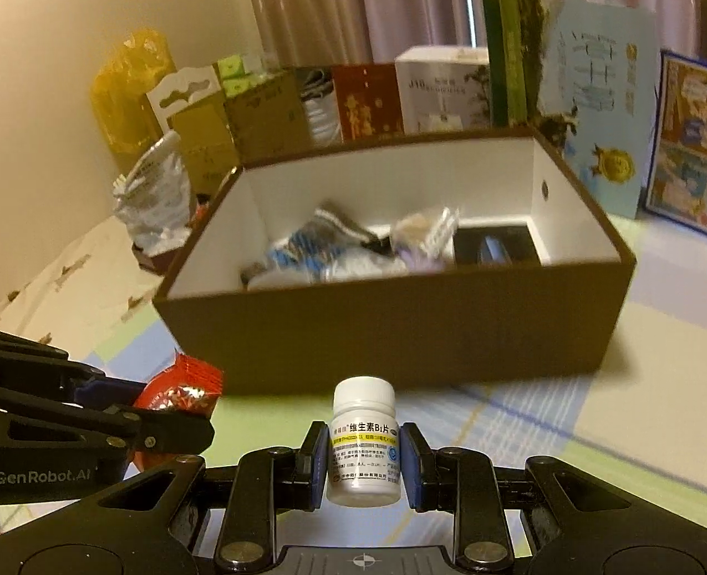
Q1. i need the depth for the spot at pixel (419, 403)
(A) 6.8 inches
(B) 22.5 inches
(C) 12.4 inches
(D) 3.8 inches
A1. (C)

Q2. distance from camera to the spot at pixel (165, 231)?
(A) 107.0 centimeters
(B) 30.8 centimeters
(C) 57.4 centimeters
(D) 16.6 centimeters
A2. (A)

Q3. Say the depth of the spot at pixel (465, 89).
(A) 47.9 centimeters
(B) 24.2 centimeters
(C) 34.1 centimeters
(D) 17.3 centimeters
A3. (A)

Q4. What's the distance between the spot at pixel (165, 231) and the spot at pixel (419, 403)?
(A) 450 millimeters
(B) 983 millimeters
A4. (B)

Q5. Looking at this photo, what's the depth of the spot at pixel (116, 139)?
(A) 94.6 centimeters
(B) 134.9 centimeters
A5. (B)

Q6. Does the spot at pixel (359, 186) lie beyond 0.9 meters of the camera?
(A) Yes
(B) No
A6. (B)

